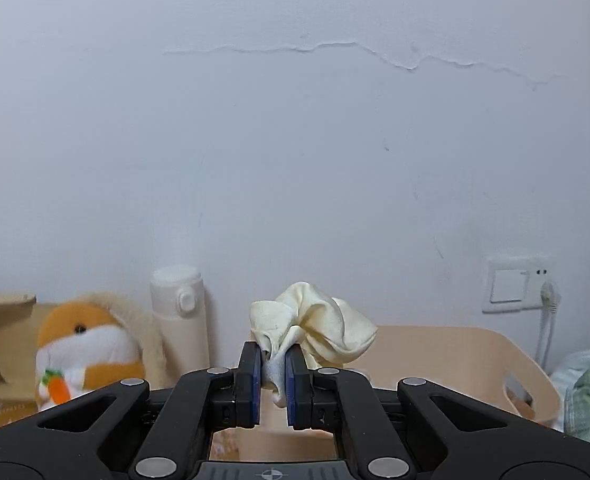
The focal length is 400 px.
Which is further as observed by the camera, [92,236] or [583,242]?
[583,242]

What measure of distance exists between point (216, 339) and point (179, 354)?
0.084 metres

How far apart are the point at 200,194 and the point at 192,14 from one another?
0.777 feet

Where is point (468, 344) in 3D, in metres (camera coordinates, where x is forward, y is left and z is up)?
(0.446, -0.217, -0.127)

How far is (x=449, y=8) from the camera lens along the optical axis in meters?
0.480

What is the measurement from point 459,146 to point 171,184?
15.68 inches

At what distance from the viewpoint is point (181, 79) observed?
45.0 cm

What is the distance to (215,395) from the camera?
0.329ft

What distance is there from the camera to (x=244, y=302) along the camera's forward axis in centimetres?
51.6

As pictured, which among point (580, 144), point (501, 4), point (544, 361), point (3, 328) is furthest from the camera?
point (544, 361)

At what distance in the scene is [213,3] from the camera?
435 mm

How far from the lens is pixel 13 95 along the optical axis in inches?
16.18

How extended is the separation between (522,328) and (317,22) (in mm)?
589

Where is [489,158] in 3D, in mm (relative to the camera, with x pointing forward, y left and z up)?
(535, -292, 124)

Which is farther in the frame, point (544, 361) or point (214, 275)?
point (544, 361)

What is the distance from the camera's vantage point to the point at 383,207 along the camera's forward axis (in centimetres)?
52.2

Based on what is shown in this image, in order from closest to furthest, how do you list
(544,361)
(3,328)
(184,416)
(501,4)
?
(184,416), (3,328), (501,4), (544,361)

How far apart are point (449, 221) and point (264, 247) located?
0.267 metres

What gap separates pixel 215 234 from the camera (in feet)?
1.618

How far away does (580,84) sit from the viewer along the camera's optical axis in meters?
0.538

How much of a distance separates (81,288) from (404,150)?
0.473 meters

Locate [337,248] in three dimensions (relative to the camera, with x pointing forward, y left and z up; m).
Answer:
(0.522, -0.056, -0.011)

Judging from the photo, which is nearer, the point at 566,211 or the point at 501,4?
the point at 501,4
